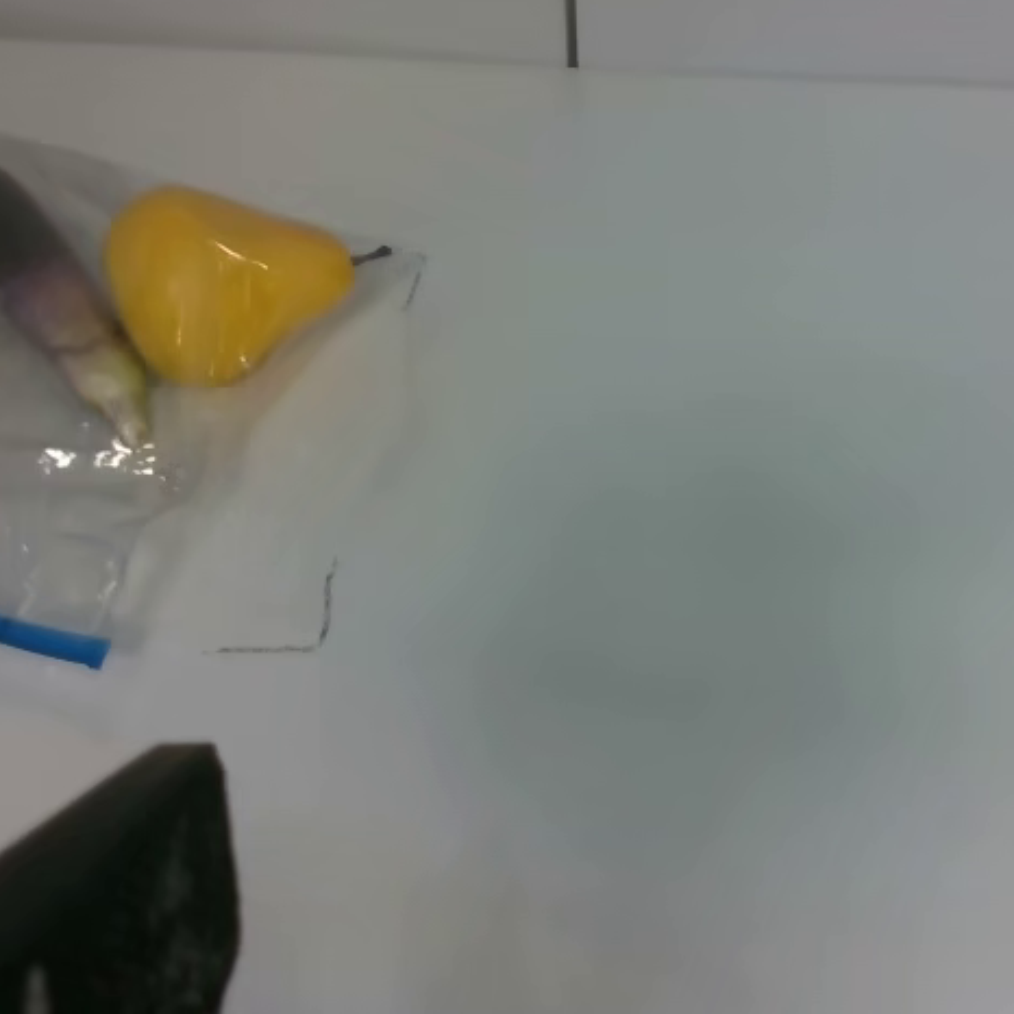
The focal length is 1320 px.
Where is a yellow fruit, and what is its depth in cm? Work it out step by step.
Pixel: (214, 286)
Edge pixels: (191, 383), (247, 205)
Size in the image = sqrt((247 - 191)**2 + (383 - 205)**2) = 187 px
Real size ~ 7.3 cm
Depth = focal length * real size / size in the image = 1320 * 7.3 / 187 = 51.5 cm
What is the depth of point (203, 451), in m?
0.508
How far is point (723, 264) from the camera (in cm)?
59.6
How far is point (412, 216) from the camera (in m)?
0.611
